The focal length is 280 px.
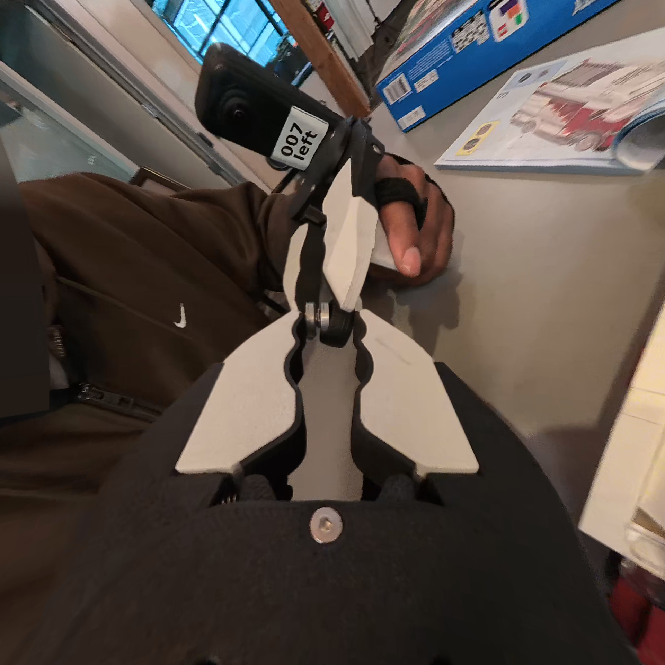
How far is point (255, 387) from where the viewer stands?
0.084 metres

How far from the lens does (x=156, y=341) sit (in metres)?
0.259

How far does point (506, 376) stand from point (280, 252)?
314 millimetres

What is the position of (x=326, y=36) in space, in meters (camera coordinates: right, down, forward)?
(-0.049, -2.277, 2.149)

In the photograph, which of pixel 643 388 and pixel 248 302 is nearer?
pixel 643 388

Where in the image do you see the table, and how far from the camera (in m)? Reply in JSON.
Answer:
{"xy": [504, 324], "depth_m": 0.191}

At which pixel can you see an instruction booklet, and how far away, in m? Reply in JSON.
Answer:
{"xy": [539, 118], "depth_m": 0.250}

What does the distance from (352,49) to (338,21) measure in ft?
1.222

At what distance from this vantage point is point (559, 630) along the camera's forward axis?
39 millimetres

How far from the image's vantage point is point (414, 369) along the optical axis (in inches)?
3.59

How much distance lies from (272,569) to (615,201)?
26.5 centimetres

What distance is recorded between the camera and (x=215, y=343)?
0.307 metres

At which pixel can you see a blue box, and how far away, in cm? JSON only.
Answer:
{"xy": [468, 46], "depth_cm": 32.1}

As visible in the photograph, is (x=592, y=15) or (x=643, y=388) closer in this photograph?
(x=643, y=388)

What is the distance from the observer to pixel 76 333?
220 millimetres

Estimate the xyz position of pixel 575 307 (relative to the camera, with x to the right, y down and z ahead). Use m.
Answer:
(0.145, -0.015, 0.167)

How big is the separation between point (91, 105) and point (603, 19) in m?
3.481

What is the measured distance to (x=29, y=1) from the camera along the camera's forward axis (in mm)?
1967

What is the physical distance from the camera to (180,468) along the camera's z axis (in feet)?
0.207

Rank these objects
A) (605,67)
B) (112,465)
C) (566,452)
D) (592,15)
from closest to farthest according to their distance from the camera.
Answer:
(566,452)
(112,465)
(605,67)
(592,15)
